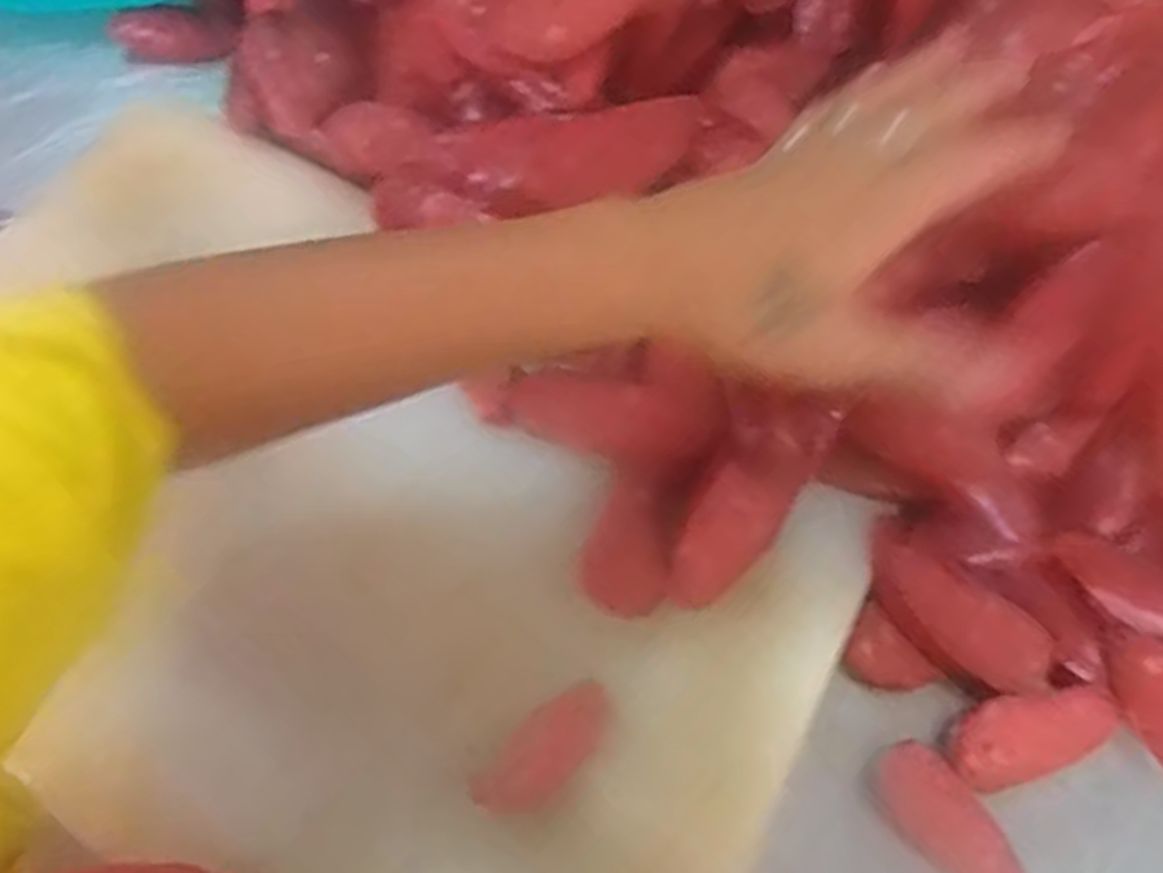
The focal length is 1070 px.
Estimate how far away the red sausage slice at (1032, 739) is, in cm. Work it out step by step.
Edge pixels: (946, 758), (1119, 712)
Physical span ~ 7.4 cm
Apparent span = sqrt((1119 - 946)**2 + (758 - 712)**2) = 179 px
Depth = focal length * physical span / apparent span = 1070 * 7.4 / 179 = 44.2 cm
